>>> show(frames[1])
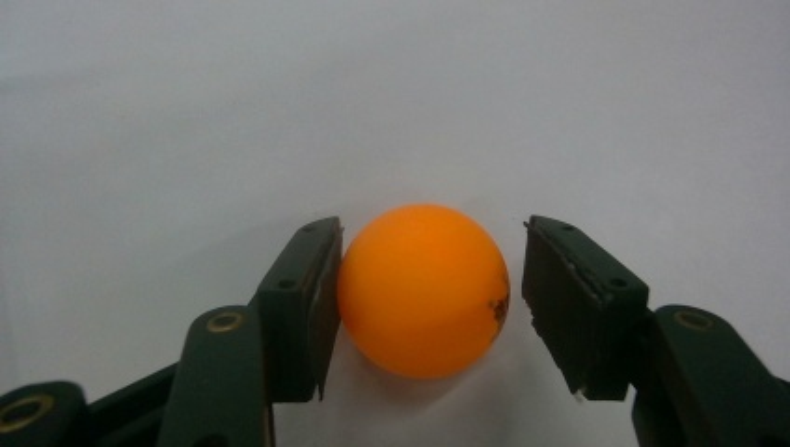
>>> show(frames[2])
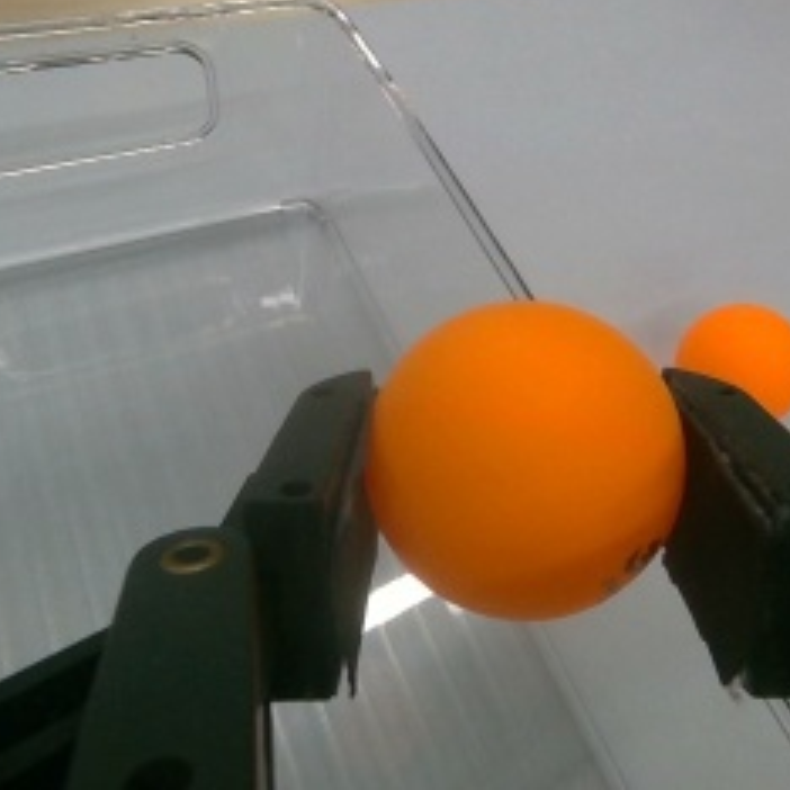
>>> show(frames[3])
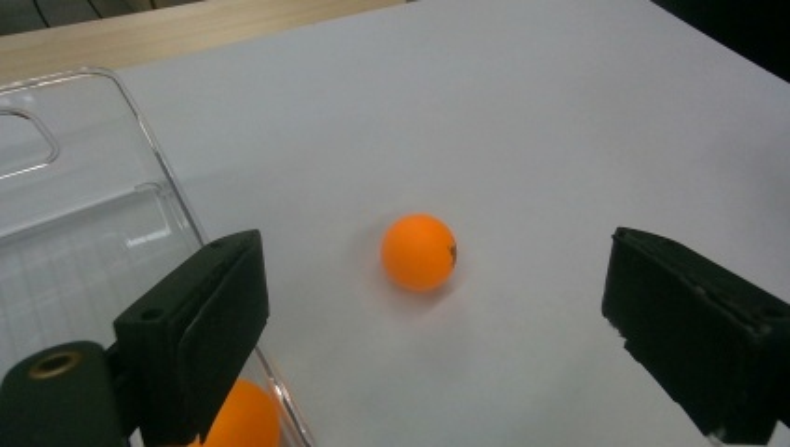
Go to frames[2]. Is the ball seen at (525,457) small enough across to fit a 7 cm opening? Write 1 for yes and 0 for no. 1
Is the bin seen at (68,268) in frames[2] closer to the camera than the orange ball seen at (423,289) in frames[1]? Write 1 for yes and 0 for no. 0
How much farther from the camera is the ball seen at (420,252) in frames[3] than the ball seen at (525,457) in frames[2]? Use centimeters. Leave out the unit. 12.8
